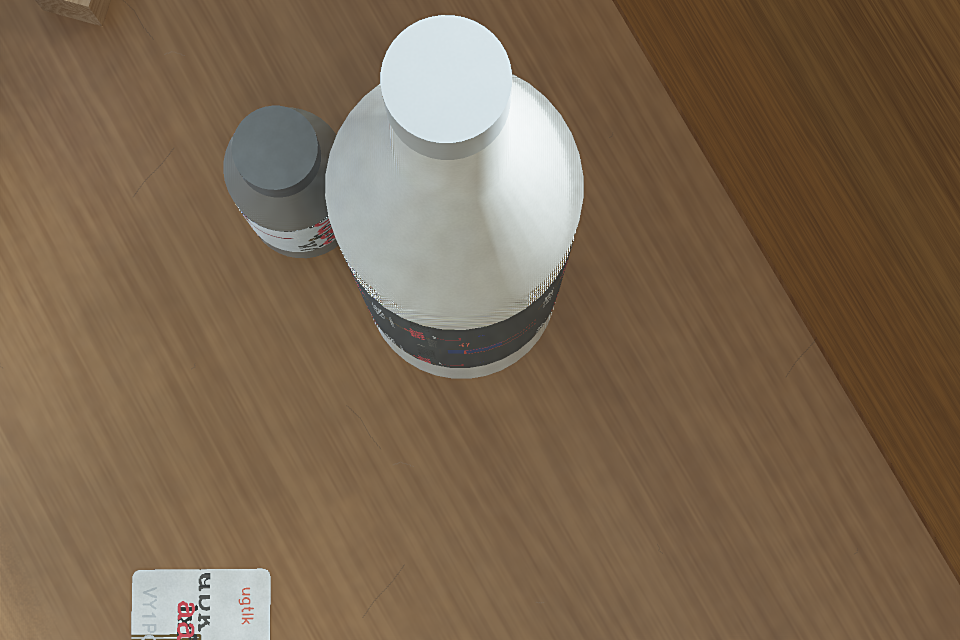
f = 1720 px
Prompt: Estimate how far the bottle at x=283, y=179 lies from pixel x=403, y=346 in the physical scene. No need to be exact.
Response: Around 8 cm, point to point.

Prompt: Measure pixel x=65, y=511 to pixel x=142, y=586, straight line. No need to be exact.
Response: Just about 4 cm.

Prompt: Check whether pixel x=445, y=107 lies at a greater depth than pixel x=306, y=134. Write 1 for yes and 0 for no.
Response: 0

